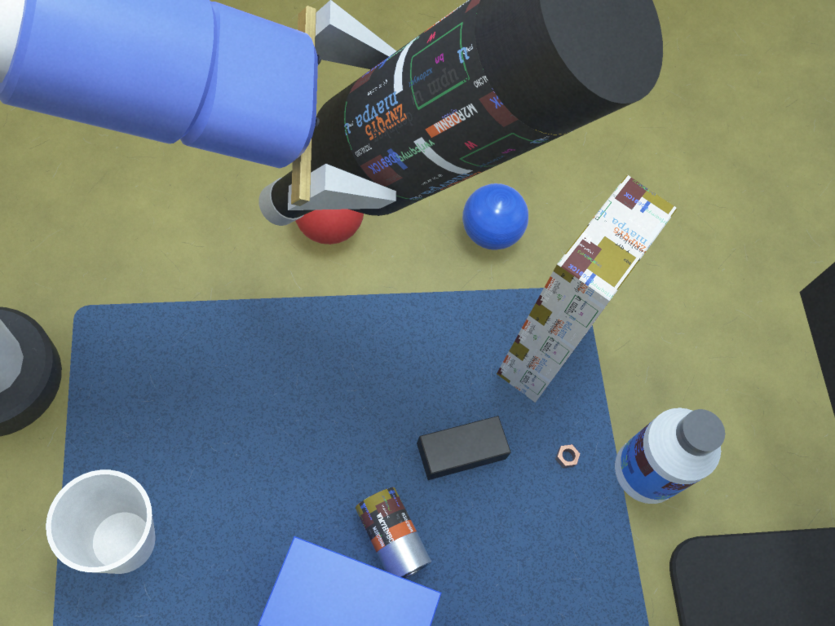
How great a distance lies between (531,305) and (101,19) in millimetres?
471

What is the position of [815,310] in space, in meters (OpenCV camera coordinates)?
(0.278, -0.002, 0.618)

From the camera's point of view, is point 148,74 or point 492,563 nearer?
point 148,74

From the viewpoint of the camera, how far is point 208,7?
1.310ft

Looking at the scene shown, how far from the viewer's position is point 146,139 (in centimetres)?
78.8

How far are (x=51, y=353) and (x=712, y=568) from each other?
52.7 cm

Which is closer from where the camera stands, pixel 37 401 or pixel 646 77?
pixel 646 77

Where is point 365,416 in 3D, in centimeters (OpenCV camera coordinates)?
(-4.1, 8.3, 70.4)

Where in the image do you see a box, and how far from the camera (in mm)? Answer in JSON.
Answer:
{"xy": [463, 447], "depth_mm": 679}

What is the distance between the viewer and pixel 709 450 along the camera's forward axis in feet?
1.982

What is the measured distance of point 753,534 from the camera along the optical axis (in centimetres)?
69.2

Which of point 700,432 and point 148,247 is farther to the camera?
point 148,247

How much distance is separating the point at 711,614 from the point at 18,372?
0.545 metres

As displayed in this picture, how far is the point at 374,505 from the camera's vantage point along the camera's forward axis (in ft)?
2.111

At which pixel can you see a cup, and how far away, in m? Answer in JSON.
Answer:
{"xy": [102, 523], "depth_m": 0.644}

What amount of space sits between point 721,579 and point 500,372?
9.06 inches

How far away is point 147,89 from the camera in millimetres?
384

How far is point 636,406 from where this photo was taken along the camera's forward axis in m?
0.735

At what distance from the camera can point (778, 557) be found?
686mm
